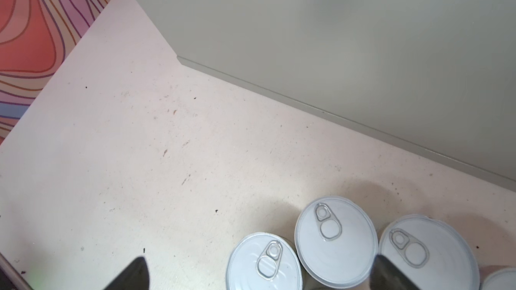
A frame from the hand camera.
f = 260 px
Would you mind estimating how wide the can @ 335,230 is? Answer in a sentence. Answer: The physical width of the can @ 335,230 comes out to 7.3 centimetres.
